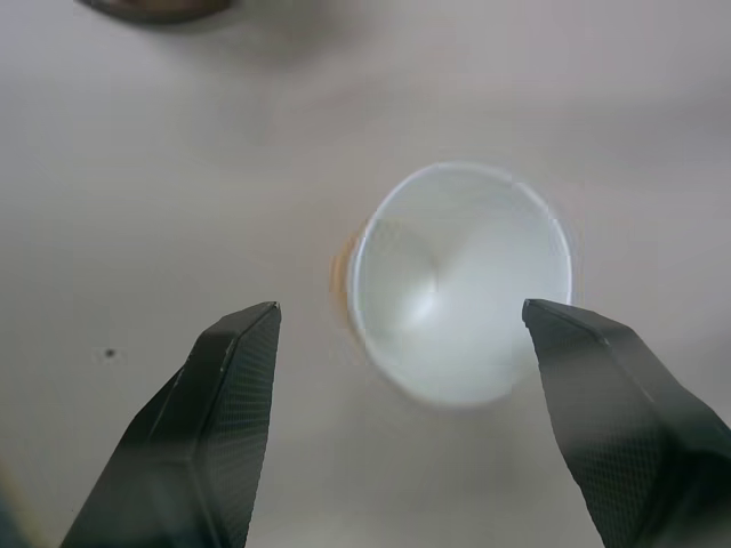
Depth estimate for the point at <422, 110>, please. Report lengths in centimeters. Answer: around 21.6cm
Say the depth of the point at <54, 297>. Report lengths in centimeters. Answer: around 17.9cm
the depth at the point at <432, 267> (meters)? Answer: around 0.199m
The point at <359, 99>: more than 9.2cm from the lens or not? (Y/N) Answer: Y
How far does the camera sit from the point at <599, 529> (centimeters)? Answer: around 7.3cm
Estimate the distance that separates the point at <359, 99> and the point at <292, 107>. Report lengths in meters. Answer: around 0.031m
